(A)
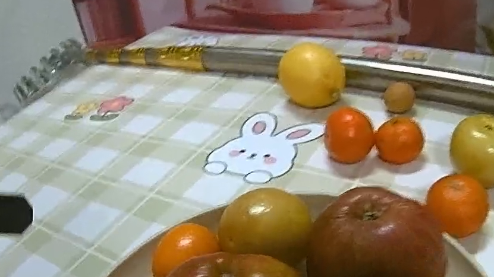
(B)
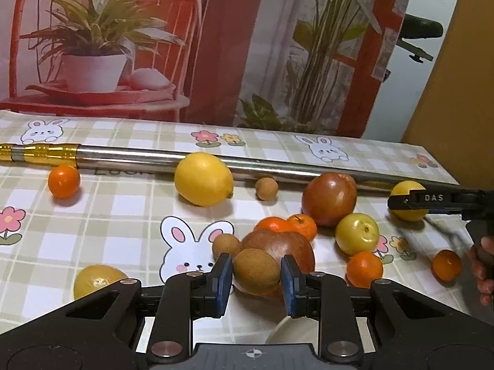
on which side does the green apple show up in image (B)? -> right
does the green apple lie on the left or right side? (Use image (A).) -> right
